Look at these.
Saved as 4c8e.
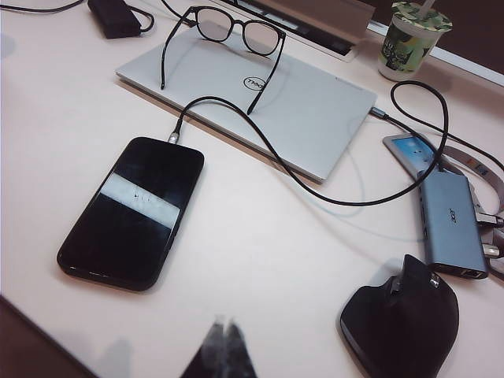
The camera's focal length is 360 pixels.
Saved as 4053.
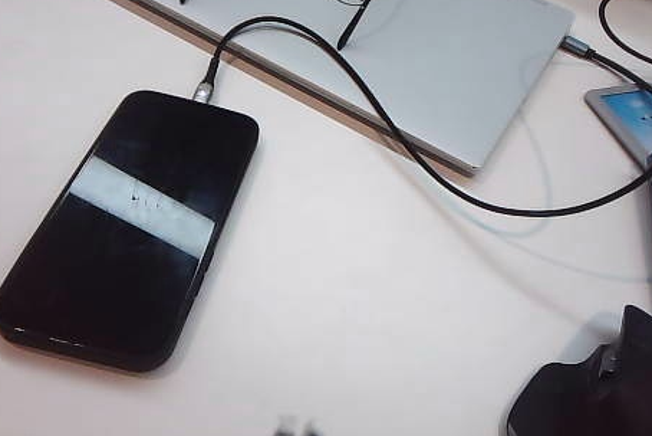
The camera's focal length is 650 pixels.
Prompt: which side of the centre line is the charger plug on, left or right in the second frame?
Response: Left

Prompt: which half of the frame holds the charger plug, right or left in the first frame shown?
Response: Left

